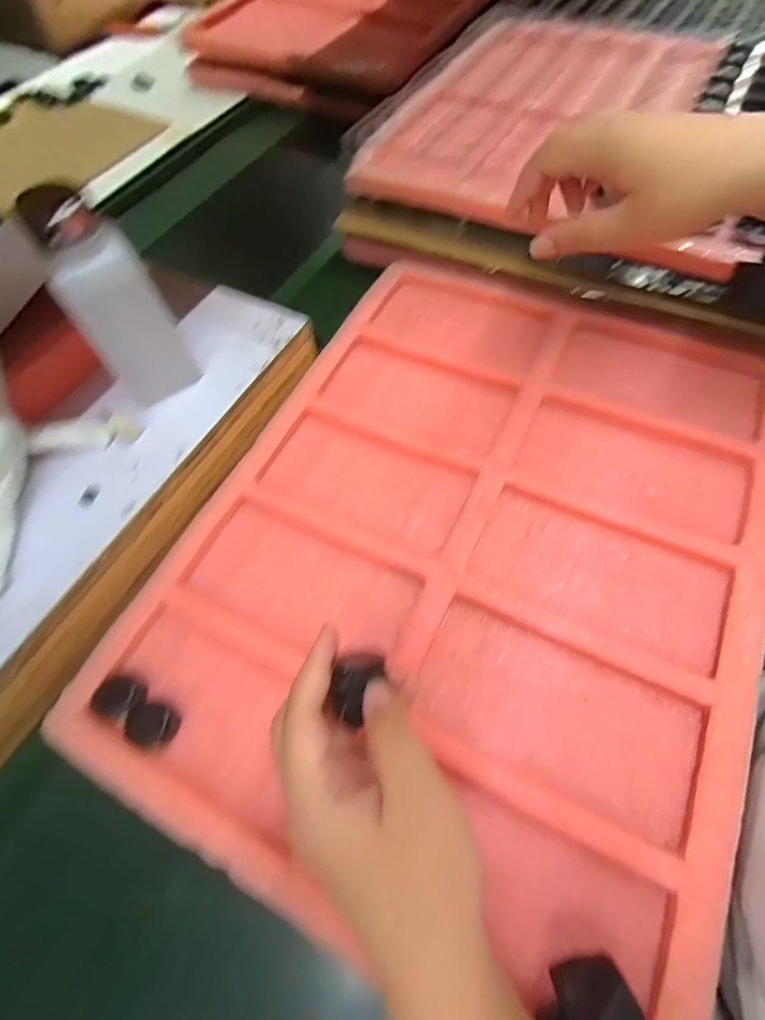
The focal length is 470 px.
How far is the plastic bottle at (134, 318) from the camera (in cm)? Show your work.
Edges: (54, 217), (180, 393)
Actual size ≈ 14.8 cm
Apparent size = √((180 - 54)² + (393 - 217)²) = 216 px
Depth = focal length · actual size / apparent size = 470 · 14.8 / 216 = 32.2 cm
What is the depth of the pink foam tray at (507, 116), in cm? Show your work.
Edges: (348, 191), (723, 44)
Actual size ≈ 41.3 cm
Apparent size = √((723 - 348)² + (191 - 44)²) = 403 px
Depth = focal length · actual size / apparent size = 470 · 41.3 / 403 = 48.2 cm
